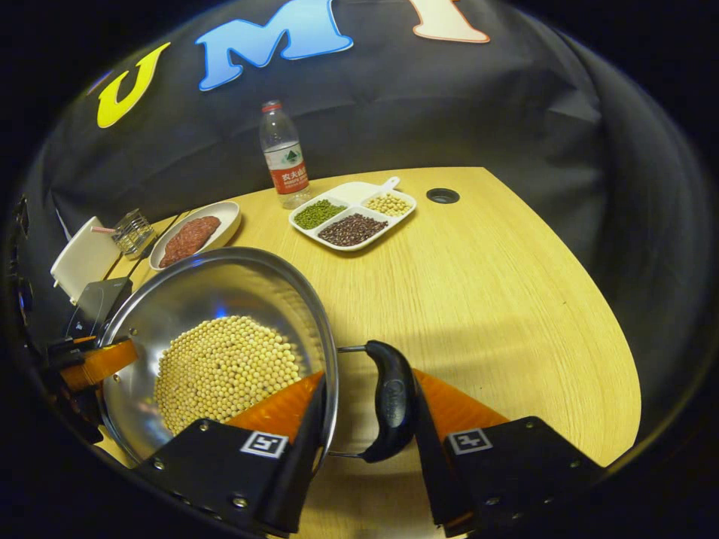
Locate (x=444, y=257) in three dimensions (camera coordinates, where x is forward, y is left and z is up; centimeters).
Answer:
(26.1, -9.6, 1.6)

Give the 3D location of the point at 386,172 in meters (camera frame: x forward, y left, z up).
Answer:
(0.482, -0.058, 0.240)

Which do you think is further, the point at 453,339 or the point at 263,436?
the point at 453,339

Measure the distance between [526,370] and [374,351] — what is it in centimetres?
13.4

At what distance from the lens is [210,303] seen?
232 mm

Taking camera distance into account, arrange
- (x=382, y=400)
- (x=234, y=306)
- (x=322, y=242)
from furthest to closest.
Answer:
(x=322, y=242), (x=234, y=306), (x=382, y=400)

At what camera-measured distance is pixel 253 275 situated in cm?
20.8

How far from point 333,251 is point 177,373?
254 mm

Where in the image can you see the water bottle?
[282,157]

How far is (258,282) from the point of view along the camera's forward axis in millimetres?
210

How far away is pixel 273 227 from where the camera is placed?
0.380 m

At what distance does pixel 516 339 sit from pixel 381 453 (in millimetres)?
156

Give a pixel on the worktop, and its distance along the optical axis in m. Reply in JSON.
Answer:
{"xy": [482, 270], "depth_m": 0.236}

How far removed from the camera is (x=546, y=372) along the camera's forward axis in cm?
13.7

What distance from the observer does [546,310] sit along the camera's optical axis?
0.181 meters

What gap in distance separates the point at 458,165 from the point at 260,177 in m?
0.454

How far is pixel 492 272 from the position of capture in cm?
23.1

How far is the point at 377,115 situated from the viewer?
1.299 ft

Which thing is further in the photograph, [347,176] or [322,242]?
[347,176]
